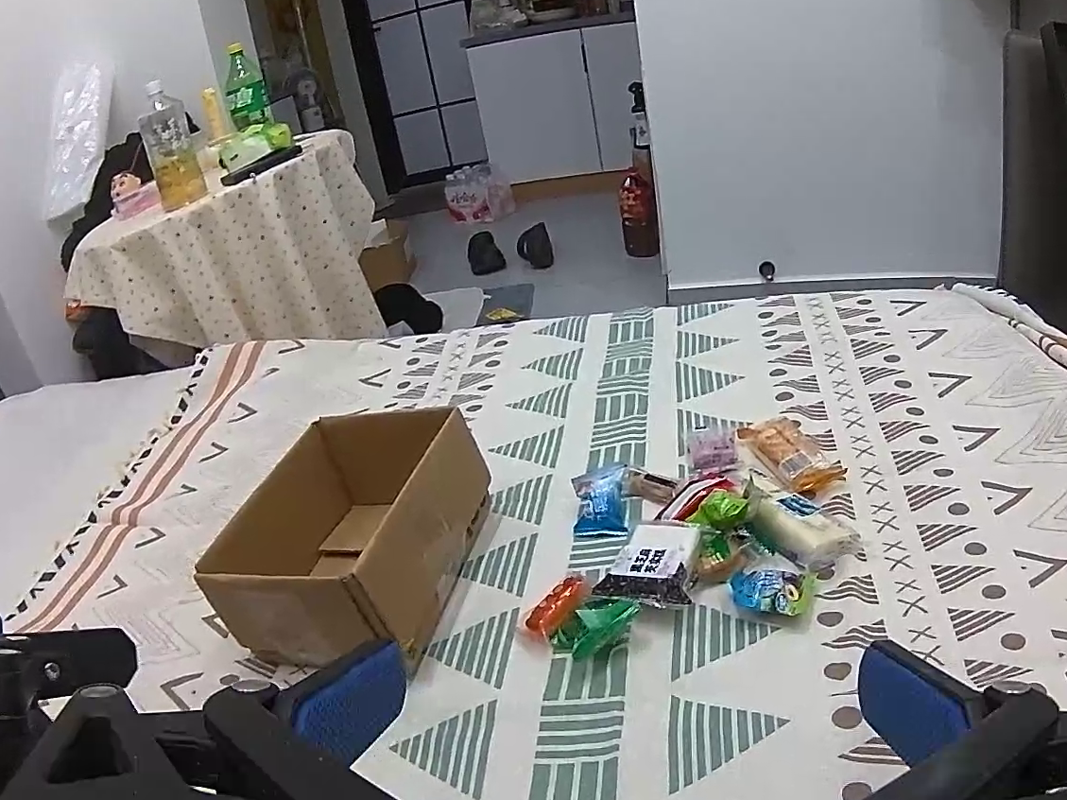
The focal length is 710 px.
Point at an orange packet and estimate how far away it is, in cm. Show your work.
Location: (556, 604)
Opposite edges: (531, 635), (580, 576)
Size in pixels = √((580 - 531)² + (635 - 576)²) = 77 px
Physical size ≈ 5.5 cm
Depth = focal length · physical size / size in pixels = 710 · 5.5 / 77 = 50.7 cm
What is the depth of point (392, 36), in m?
2.85
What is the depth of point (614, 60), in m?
2.48
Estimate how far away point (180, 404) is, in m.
0.88
